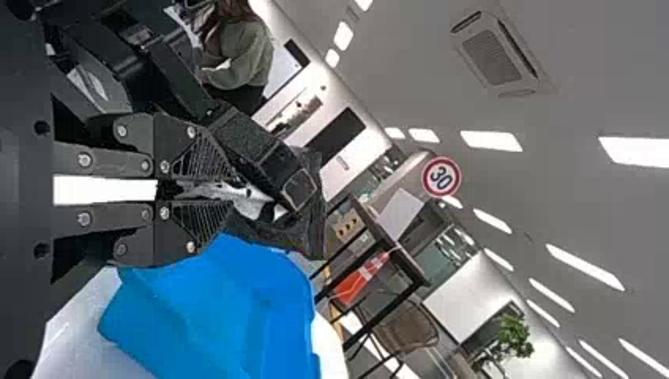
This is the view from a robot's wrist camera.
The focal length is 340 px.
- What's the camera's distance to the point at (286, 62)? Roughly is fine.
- It's about 272 in away.
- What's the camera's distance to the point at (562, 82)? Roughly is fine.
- It's about 101 in away.
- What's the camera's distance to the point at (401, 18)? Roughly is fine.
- It's about 149 in away.
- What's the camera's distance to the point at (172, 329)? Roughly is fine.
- It's about 11 in away.
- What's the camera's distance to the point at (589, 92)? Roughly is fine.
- It's about 96 in away.
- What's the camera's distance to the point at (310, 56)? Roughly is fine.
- It's about 285 in away.
